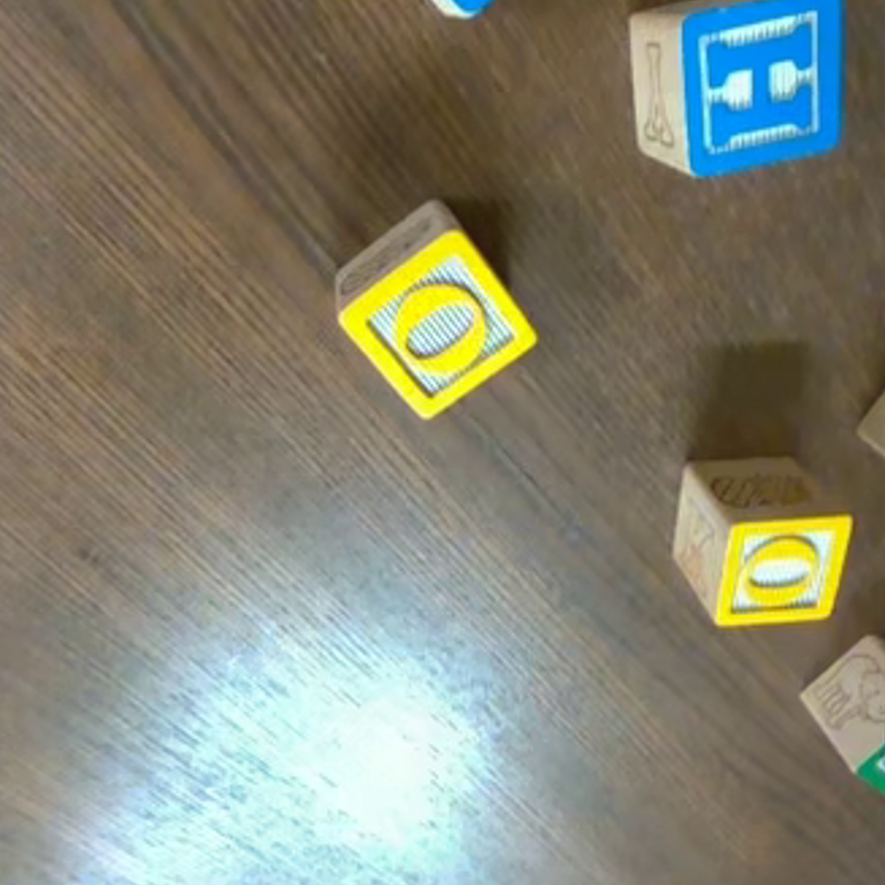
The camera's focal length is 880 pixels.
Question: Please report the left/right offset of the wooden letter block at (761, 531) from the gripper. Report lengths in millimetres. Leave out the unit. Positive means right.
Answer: 85

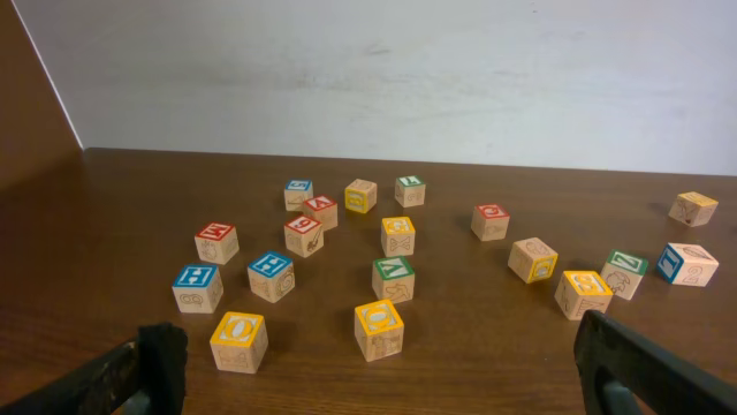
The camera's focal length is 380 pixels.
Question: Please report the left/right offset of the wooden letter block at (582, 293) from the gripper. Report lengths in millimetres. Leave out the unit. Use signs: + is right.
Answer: 181

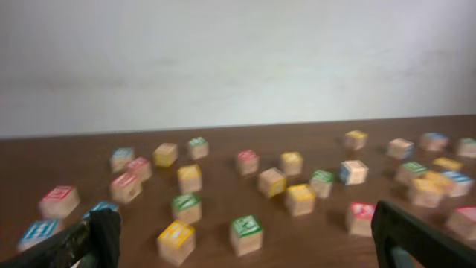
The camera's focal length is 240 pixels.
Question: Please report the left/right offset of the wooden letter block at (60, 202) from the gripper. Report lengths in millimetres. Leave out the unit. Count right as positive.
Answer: -250

